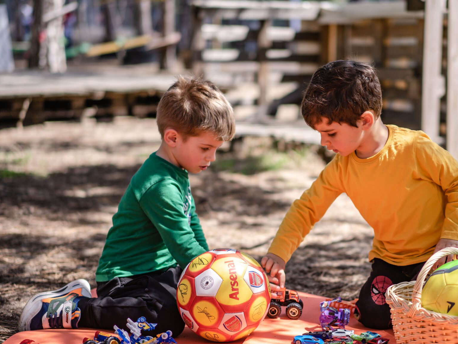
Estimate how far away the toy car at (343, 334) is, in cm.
314.8
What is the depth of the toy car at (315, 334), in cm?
316.4
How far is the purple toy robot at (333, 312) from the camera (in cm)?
331.2
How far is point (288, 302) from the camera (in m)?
3.539
